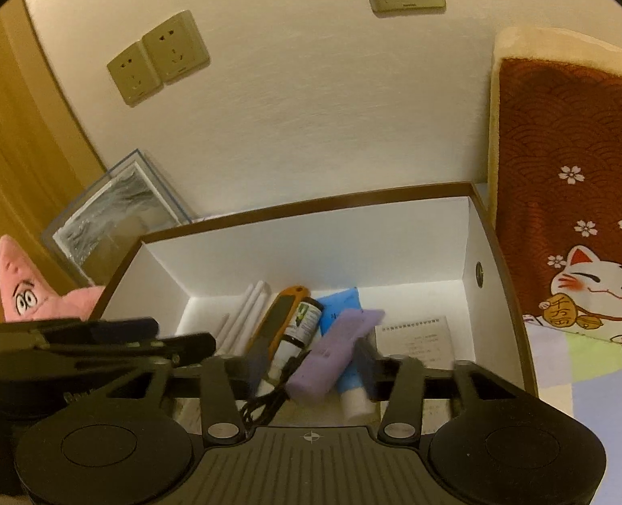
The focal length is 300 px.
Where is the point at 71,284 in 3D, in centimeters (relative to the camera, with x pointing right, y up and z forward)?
(-38.5, -4.5, 36.9)

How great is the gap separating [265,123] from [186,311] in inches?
10.75

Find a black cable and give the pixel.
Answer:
(268, 400)

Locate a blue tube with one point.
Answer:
(340, 305)

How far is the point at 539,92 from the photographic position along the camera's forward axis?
0.107 meters

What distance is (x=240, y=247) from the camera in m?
0.289

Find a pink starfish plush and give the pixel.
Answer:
[20,291]

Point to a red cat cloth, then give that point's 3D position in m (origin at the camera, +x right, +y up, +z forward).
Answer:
(561, 187), at (0.153, 0.043, 0.133)

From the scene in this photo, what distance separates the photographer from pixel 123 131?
41.0 cm

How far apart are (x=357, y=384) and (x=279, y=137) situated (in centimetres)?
32.8

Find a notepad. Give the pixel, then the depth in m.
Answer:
[417,339], 0.214 m

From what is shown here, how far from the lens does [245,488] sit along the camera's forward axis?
0.039 meters

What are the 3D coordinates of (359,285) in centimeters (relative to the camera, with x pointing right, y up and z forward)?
(4.9, -3.4, 30.5)

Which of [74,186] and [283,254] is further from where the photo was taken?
[74,186]

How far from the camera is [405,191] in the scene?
21.9 centimetres

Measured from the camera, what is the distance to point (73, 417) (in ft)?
0.150

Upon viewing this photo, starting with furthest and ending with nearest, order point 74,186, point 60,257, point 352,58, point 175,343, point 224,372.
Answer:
point 74,186, point 60,257, point 352,58, point 175,343, point 224,372

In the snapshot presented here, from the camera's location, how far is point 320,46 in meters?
0.296

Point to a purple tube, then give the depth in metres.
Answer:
(336, 352), 0.227 metres

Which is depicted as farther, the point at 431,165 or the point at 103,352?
the point at 431,165

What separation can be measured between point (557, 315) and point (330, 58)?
0.361 meters

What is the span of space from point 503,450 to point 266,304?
0.303 meters

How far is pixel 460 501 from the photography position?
1.31 inches
